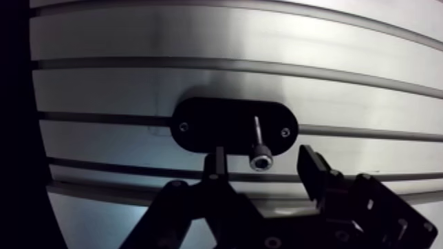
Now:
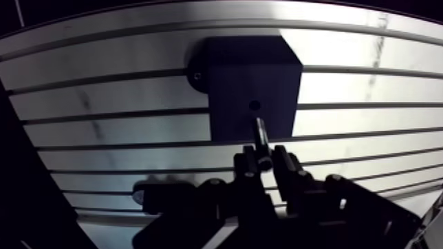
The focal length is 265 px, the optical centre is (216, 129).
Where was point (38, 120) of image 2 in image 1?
out of view
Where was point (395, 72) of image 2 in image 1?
out of view
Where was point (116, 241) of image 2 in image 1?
[107, 245]
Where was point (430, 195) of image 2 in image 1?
out of view
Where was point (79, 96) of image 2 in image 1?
out of view
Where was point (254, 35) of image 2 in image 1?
out of view
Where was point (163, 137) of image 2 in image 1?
out of view
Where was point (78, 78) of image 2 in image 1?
out of view
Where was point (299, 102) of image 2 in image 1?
out of view
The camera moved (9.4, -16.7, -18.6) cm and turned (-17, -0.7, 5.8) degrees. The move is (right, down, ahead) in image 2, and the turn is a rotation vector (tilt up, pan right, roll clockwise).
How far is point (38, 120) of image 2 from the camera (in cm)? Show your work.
Same point in image 1: out of view, so can't triangulate
Depth ≈ 30.4 cm
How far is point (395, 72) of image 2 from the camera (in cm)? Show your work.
Same point in image 1: out of view, so can't triangulate
Depth ≈ 27.3 cm
